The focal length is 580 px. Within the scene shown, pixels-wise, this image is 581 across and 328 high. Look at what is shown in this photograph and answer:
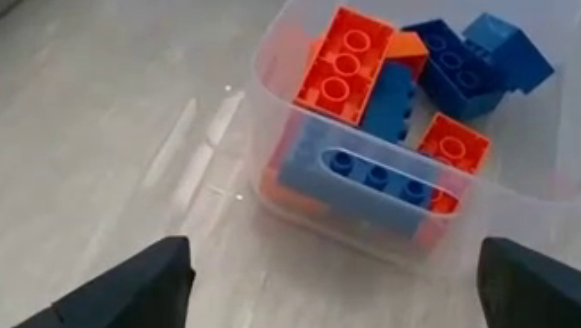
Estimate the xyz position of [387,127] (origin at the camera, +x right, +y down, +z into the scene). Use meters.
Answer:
(0.047, -0.018, 0.286)

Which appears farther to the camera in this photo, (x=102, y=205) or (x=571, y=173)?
(x=571, y=173)

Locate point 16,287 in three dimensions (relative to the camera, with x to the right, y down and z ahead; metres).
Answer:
(-0.116, 0.052, 0.238)

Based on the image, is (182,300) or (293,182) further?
(293,182)

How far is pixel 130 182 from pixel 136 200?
11 mm

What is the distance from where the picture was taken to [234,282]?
0.257 meters

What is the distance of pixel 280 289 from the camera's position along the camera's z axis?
0.850 ft

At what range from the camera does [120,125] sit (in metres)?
0.302

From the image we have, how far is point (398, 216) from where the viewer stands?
24.6cm

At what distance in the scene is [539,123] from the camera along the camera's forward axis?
0.356m

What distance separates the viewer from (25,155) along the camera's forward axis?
11.01 inches

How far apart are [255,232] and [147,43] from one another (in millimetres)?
144

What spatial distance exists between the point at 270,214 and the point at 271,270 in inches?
1.19

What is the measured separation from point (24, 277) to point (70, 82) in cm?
12.0

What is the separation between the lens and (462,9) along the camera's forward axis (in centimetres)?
37.6

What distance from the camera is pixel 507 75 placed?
31.7 centimetres

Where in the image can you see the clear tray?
(405,125)

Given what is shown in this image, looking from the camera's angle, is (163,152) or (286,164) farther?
(163,152)
